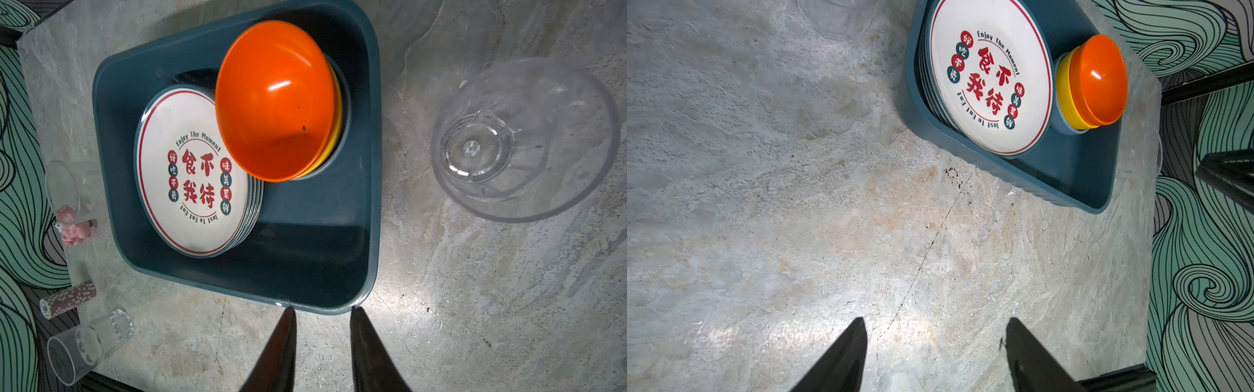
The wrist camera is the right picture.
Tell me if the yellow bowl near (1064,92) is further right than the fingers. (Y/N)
Y
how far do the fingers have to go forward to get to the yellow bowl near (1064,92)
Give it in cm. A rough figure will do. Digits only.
27
